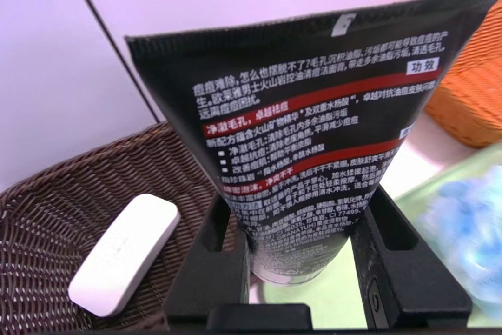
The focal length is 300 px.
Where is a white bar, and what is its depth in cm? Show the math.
Location: (123, 253)
Edge pixels: (100, 238), (149, 269)
Size in pixels = √((149 − 100)² + (269 − 238)²) = 58 px
Real size ≈ 6.3 cm
Depth = focal length × real size ÷ size in pixels = 300 × 6.3 ÷ 58 = 32.6 cm
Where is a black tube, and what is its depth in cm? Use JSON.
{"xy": [300, 140], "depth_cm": 7.6}
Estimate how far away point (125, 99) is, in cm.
29.1
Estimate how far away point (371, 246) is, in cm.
11.0
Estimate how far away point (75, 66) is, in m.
0.25
